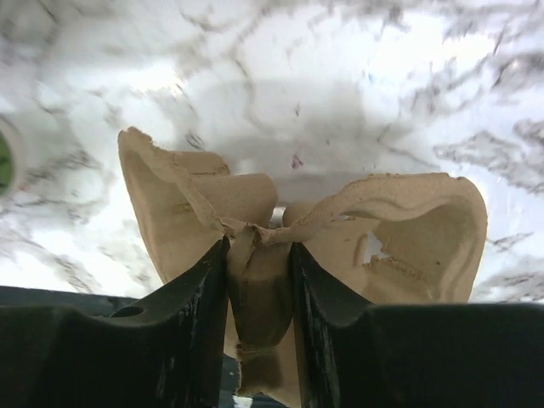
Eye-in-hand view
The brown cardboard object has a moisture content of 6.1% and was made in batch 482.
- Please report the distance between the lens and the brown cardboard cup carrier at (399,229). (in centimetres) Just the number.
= 17
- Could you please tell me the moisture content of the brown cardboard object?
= 6.1%
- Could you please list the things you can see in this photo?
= A brown molded cardboard object, dark gripper fingers, a marbled white surface and part of a round white and green item at the left edge are in view.
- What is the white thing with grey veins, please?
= A marbled surface
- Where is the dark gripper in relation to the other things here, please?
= The dark gripper's fingers are on either side of part of the brown cardboard object, above the marbled surface.
